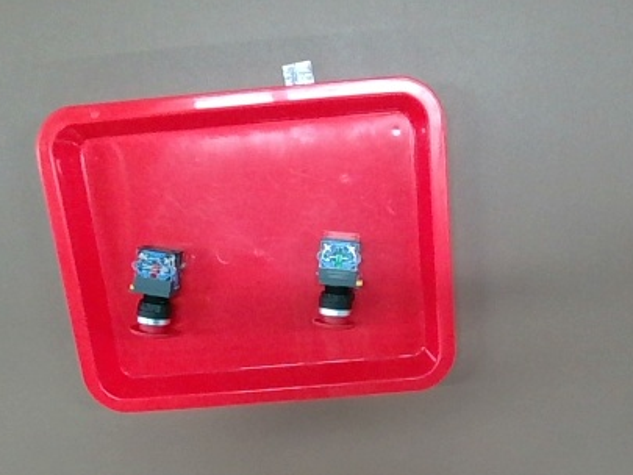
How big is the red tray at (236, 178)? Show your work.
Actual size ~ 32.9 cm
Edges: (60, 262), (448, 230)
Apparent size = sqrt((448 - 60)**2 + (262 - 230)**2) = 389 px
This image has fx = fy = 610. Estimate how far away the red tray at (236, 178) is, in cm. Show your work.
Distance = focal length * actual size / apparent size = 610 * 32.9 / 389 = 51.6 cm
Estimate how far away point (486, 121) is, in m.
0.512
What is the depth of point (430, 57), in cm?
49.9
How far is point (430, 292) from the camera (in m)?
0.532
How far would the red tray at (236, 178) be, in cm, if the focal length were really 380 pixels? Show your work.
Distance = focal length * actual size / apparent size = 380 * 32.9 / 389 = 32.1 cm
